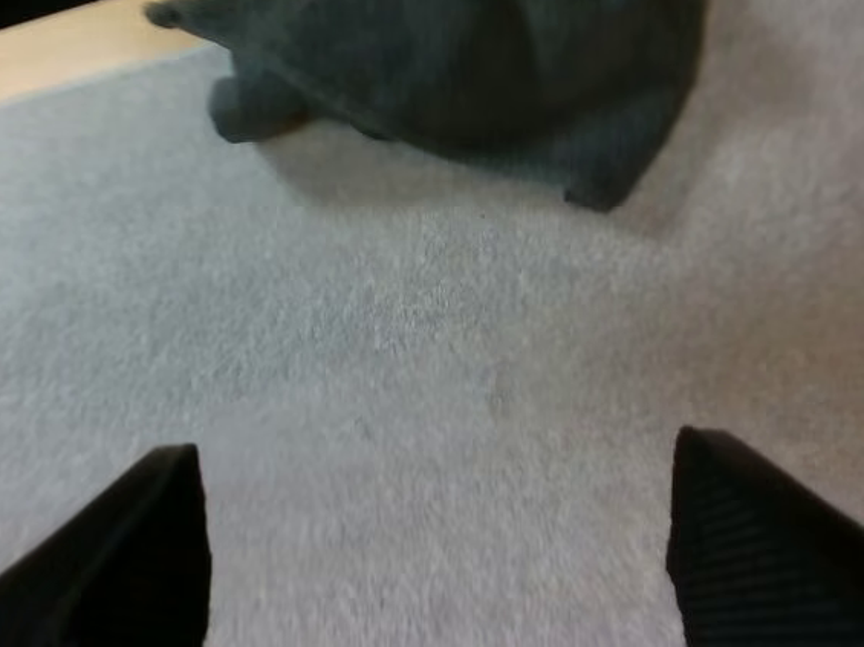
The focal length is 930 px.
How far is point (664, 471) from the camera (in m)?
0.39
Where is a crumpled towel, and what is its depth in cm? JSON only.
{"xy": [482, 42], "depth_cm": 44.3}
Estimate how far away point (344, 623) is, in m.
0.40
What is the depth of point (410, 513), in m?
0.41
